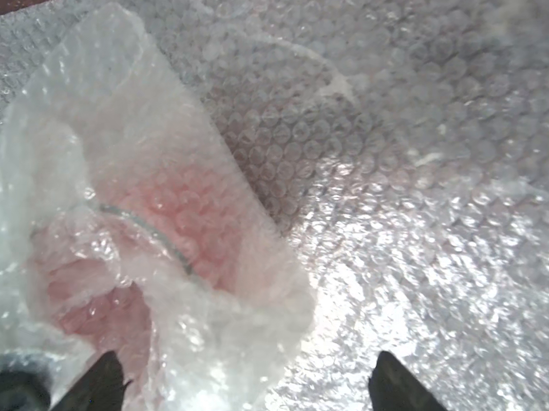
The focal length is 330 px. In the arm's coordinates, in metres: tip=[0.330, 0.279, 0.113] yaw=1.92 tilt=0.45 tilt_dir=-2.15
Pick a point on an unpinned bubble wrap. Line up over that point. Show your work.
Unpinned bubble wrap: at (407, 48)
Going straight down, the gripper lands at: (295, 257)
Gap right in the picture ≈ 0.053 m
Gap up in the picture ≈ 0.103 m
Picture right, in the arm's axes = (cos(yaw), sin(yaw)) = (cos(1.92), sin(1.92)) = (-0.342, 0.940)
Picture up, in the arm's axes = (-sin(yaw), cos(yaw)) = (-0.940, -0.342)
Move = gap right × picture right + gap up × picture up = 0.053 × (-0.342, 0.940) + 0.103 × (-0.940, -0.342) = (-0.115, 0.015) m
Goal = tip + move = (0.330, 0.279) + (-0.115, 0.015) = (0.215, 0.294) m
Length of the move = √((-0.115)² + 0.015²) = 0.116 m
Lined up before the move (within 0.02 m)? 0.116 ≥ 0.02, so no
